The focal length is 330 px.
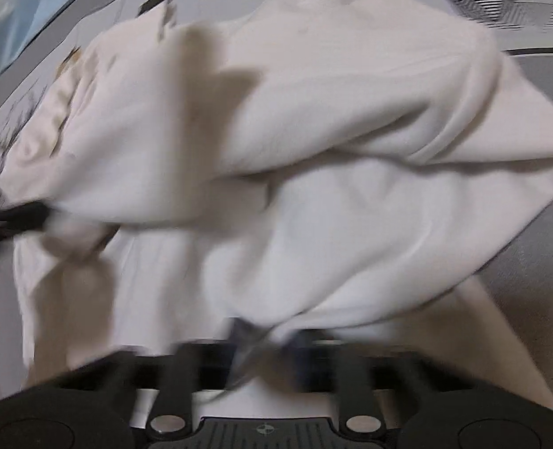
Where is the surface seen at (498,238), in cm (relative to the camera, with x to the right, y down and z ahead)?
(10.4, 0.4, 13.2)

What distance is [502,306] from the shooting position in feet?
0.456

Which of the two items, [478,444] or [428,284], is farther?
[428,284]

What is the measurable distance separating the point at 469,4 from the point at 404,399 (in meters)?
0.266

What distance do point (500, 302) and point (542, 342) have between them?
3.5 centimetres

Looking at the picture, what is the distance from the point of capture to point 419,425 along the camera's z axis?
5.2 cm

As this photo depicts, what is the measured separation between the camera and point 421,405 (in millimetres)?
58

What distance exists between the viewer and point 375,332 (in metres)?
0.139

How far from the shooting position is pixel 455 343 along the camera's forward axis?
137 mm

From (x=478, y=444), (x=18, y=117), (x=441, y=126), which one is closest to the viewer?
(x=478, y=444)

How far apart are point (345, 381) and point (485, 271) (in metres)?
0.113

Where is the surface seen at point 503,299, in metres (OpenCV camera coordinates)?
(0.117, 0.036, 0.139)

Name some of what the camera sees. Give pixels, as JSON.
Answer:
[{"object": "white garment", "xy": [313, 139]}]

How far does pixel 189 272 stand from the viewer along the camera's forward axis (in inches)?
6.21

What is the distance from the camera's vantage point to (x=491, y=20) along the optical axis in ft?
0.564

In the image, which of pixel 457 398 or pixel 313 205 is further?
pixel 313 205

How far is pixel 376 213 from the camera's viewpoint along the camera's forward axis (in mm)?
137
